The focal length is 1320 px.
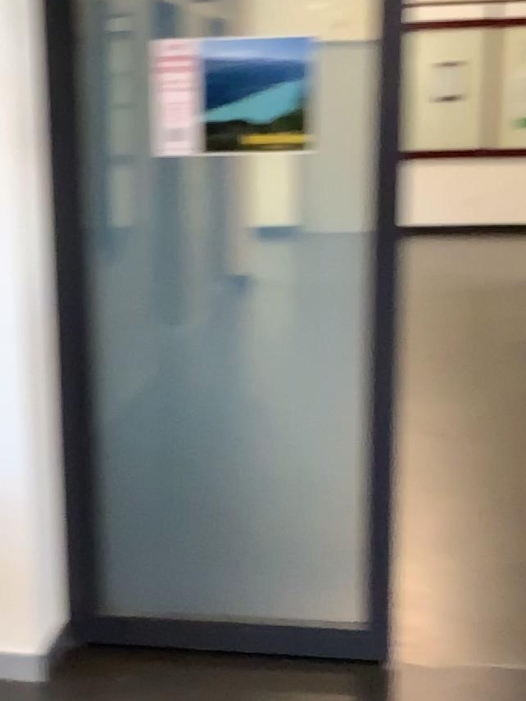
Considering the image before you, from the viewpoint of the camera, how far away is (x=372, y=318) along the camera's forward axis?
352 centimetres

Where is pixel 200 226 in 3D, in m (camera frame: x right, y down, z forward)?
(-0.17, -0.34, 3.59)

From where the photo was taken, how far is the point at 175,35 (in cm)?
350

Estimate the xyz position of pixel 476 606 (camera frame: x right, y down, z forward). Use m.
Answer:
(0.64, 0.77, 4.00)

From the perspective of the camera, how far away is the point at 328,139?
3474 mm

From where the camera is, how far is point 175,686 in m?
3.55

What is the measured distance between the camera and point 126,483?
12.3 feet

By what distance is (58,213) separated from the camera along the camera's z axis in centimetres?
356

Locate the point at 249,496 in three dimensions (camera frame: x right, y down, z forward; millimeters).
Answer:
(-40, 417, 3765)

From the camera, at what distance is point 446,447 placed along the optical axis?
11.9ft

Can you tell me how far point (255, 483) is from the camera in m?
3.75

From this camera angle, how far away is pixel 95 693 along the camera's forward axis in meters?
3.51
